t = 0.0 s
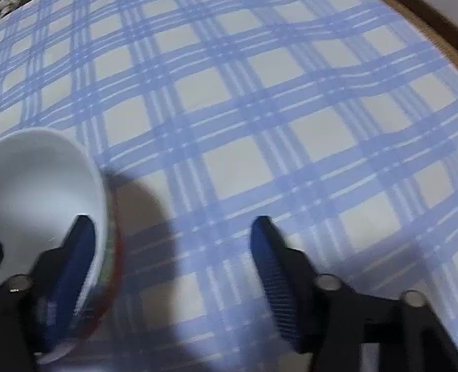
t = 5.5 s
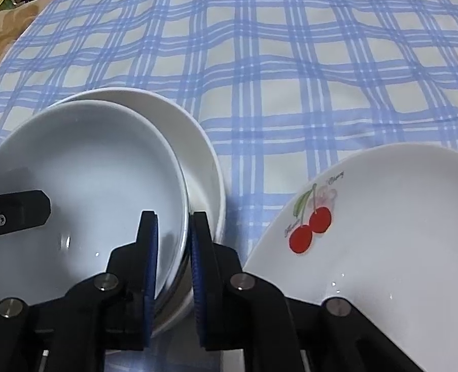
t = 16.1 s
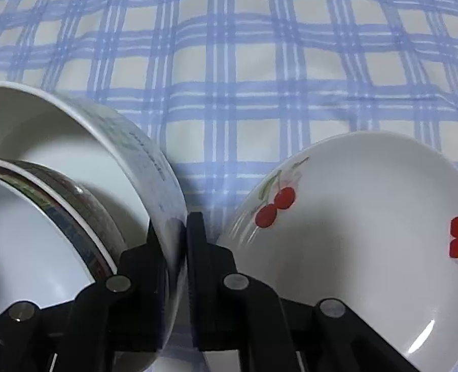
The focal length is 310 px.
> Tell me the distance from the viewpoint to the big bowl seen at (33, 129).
132 mm
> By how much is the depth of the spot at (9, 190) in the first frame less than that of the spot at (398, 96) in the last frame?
60 mm
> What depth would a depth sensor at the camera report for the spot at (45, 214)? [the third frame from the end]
143 mm
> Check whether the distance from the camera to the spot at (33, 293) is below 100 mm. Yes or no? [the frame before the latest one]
no
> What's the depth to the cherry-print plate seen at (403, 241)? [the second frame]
157 mm
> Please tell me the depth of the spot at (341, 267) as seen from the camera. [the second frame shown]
158 mm
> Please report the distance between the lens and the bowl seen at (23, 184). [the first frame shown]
136 mm
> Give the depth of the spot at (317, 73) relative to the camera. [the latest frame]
201 mm
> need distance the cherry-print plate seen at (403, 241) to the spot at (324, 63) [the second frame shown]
153 mm
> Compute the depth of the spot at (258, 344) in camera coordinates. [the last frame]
62 mm
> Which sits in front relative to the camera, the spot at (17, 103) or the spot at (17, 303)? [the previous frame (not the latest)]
the spot at (17, 303)
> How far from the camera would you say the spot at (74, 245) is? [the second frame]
147 mm
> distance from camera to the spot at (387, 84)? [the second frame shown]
212 mm
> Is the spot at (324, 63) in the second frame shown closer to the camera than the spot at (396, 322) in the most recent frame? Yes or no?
no
